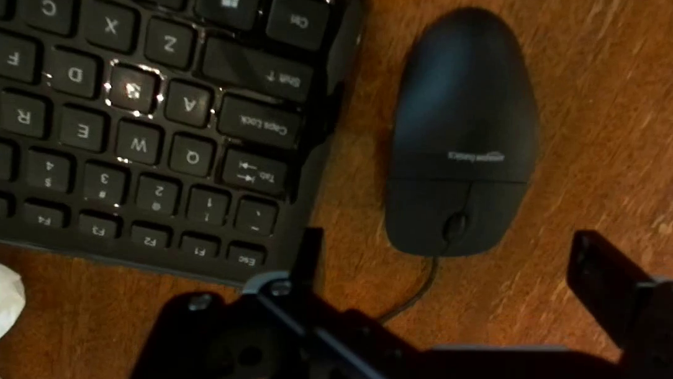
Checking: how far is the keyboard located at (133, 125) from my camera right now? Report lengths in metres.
It's about 0.167 metres away.
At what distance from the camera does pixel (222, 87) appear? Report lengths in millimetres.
It's 168 millimetres away.
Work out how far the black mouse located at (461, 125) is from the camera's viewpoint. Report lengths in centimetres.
Around 16.6 centimetres.
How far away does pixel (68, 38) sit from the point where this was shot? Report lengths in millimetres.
I'd estimate 158 millimetres.
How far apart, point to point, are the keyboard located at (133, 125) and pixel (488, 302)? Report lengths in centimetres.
It's about 19.0 centimetres.
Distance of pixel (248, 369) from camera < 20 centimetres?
Yes
